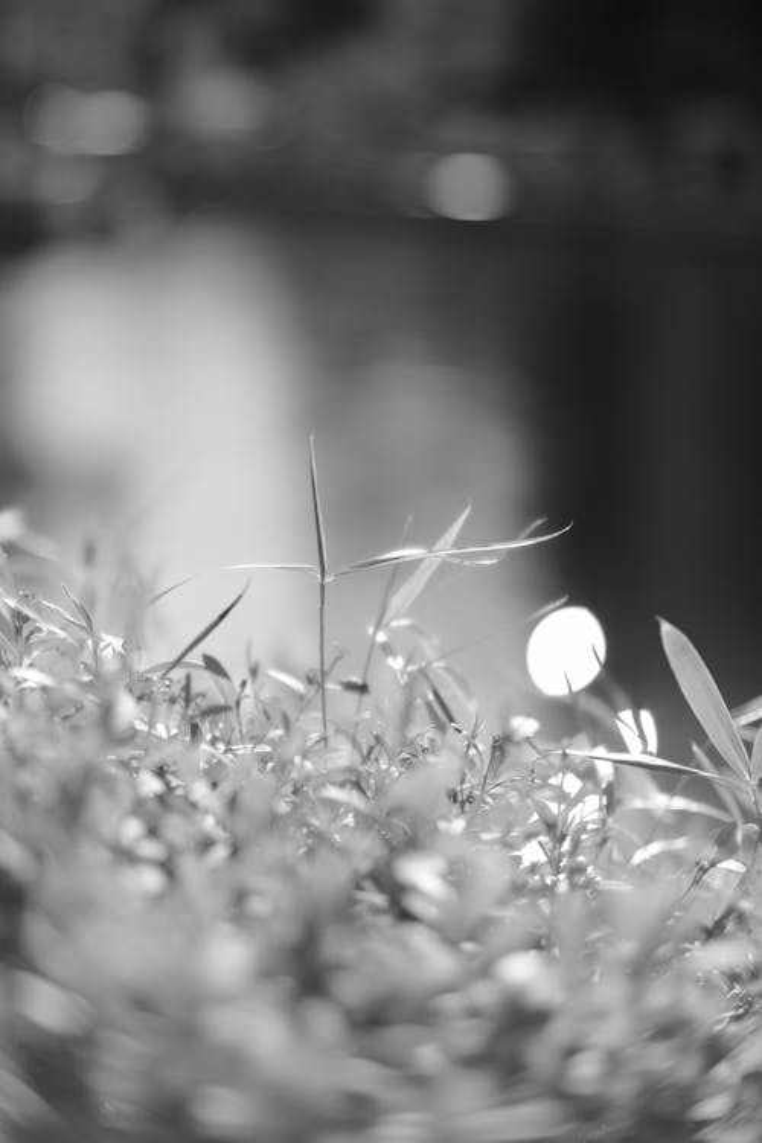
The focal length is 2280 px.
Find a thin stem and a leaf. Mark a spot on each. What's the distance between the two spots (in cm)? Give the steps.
Thin stem: at (322, 578), depth ≈ 52.8 cm
Leaf: at (450, 552), depth ≈ 53.0 cm
Offset across the image ≈ 3.0 cm
Depth offset = 53.0 - 52.8 = 0.2 cm
Total distance = √(offset across the image² + depth offset²) = √(3.0² + 0.2²) = 3.0 cm
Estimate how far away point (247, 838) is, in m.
0.481
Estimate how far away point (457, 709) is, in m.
0.588
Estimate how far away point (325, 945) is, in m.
0.433
